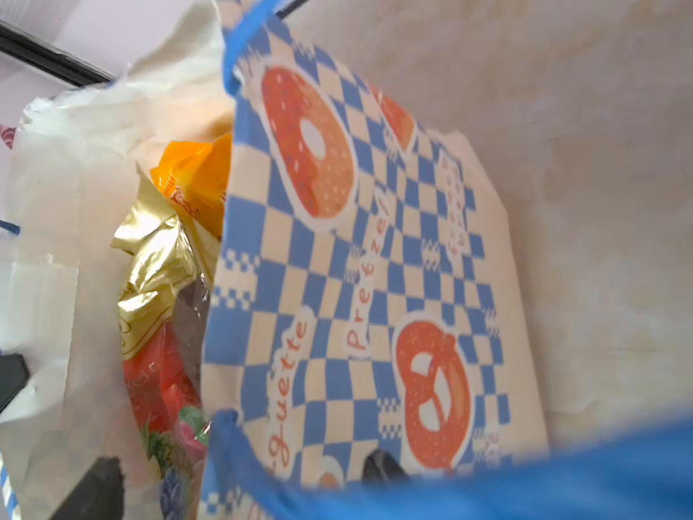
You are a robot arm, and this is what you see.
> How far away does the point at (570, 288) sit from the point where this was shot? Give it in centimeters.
29.3 centimeters
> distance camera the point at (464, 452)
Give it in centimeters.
20.9 centimeters
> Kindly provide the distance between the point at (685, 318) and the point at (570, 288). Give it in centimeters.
4.9 centimeters
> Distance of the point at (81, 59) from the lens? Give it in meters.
0.714 meters
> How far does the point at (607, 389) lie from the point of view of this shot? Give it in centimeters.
27.1 centimeters
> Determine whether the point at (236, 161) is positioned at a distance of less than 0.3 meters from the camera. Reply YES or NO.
YES
